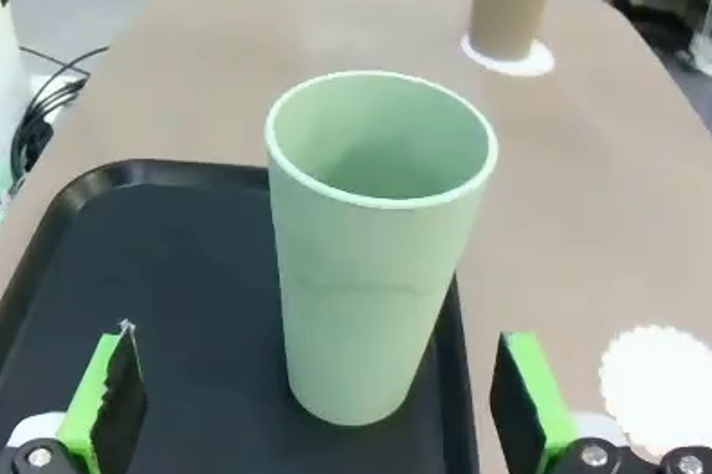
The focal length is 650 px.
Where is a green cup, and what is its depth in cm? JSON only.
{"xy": [377, 242], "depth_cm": 21.8}
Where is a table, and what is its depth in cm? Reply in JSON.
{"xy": [624, 199], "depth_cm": 46.4}
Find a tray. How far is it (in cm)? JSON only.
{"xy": [157, 307], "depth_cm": 36.9}
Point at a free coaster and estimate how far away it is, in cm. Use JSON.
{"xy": [664, 384], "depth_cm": 32.9}
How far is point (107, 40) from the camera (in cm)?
250.9
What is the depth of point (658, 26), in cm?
265.4
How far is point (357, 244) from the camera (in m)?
0.221
